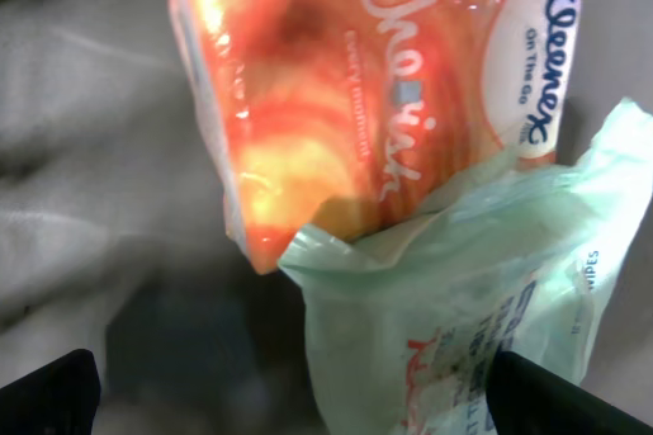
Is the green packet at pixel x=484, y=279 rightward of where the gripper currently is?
yes
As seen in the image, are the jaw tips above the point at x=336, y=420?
yes
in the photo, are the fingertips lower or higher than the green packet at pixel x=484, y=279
lower
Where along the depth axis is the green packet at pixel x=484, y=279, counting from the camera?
around 3.1 inches
